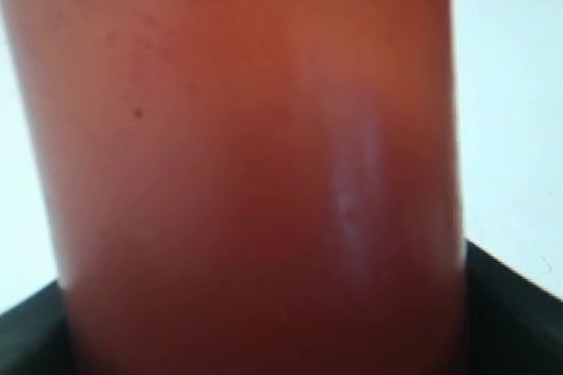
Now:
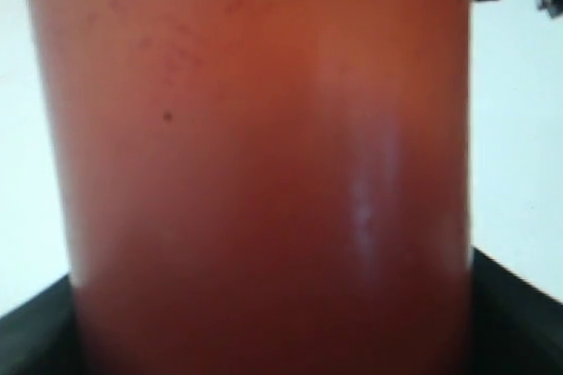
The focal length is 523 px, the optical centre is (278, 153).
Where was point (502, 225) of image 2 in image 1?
[521, 211]
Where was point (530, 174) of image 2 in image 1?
[547, 158]
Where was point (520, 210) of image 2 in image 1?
[539, 195]
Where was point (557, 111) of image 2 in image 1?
out of view
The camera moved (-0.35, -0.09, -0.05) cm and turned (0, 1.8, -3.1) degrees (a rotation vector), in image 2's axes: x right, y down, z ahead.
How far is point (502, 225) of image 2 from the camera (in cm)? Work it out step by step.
In image 1: (521, 211)
Lens distortion: small
Corrected for the turn = (521, 211) rotated by (0, -1.8, 3.1) degrees = (498, 223)
Disparity in x = 498 − 502 = -4 px, too small to triangulate
Depth ≈ 33.0 cm
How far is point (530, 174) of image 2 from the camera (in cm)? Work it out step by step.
In image 1: (547, 158)
Lens distortion: small
Corrected for the turn = (547, 158) rotated by (0, -1.8, 3.1) degrees = (526, 172)
Disparity in x = 526 − 530 = -4 px, too small to triangulate
Depth ≈ 35.9 cm
